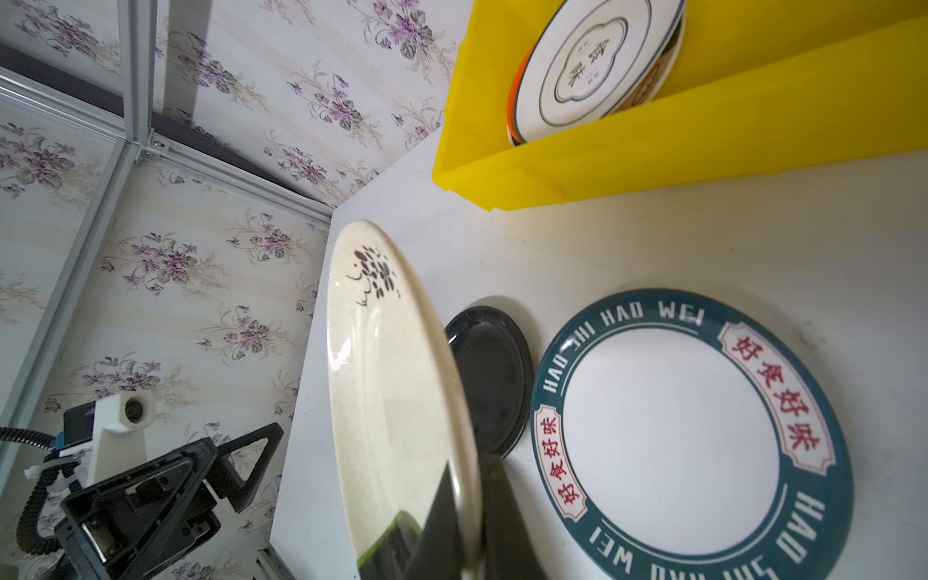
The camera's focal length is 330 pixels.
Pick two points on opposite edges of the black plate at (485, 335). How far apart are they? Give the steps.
Physical size ≈ 13.1 cm
Edge pixels: (478, 306), (515, 443)
Size in pixels = sqrt((515 - 478)^2 + (443 - 306)^2) = 142 px
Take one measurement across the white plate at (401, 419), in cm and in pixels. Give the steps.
Physical size ≈ 11.1 cm
Edge pixels: (376, 225), (415, 520)
Size in pixels = sqrt((415 - 376)^2 + (520 - 225)^2) = 298 px
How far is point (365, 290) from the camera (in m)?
0.150
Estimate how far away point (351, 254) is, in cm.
14.7
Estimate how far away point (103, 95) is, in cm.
61.8
